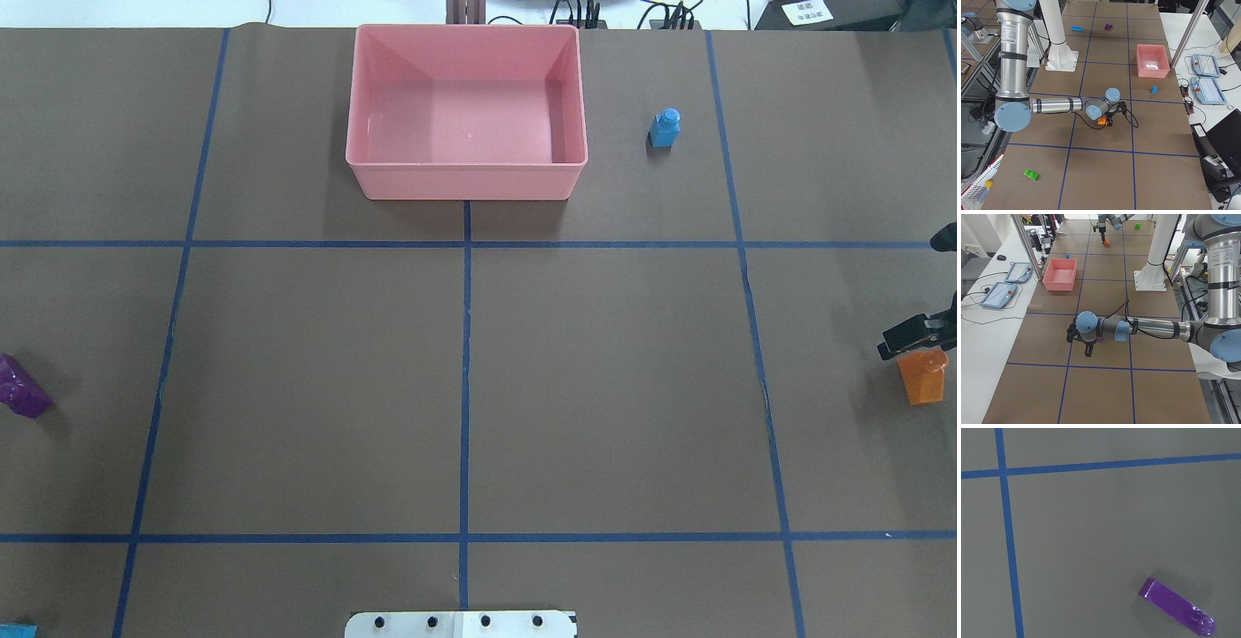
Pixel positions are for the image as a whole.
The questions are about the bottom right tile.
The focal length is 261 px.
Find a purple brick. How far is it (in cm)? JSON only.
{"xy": [1177, 608], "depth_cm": 36.3}
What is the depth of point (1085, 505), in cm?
36.8
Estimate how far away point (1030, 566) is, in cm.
35.4
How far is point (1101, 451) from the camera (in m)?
0.37
